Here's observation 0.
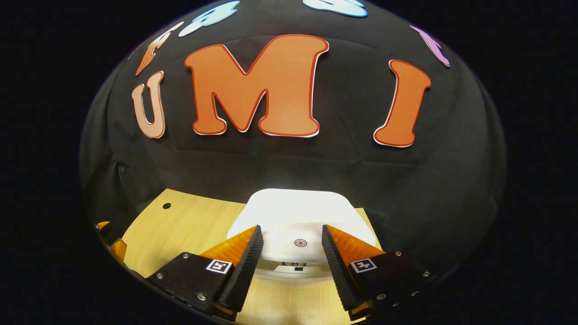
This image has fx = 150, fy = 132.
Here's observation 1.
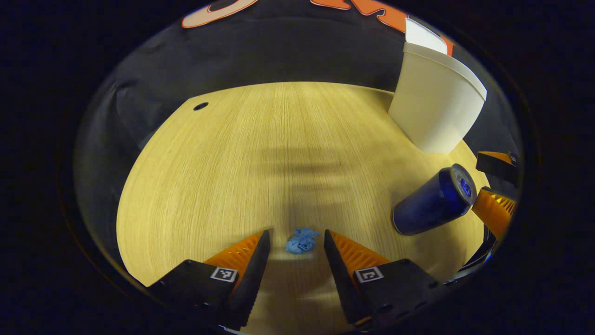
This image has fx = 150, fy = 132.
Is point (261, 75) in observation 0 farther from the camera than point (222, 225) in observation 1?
yep
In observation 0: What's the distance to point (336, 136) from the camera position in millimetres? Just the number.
347
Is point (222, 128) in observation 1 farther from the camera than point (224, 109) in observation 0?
nope
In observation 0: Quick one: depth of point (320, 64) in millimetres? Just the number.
223
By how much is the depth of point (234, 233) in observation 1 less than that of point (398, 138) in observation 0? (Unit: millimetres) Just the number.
184
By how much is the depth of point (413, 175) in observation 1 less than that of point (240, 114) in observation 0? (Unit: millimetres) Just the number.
120
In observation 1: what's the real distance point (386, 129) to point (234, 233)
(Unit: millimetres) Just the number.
328
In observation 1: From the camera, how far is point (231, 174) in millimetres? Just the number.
185
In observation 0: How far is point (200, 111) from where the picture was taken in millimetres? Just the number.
300
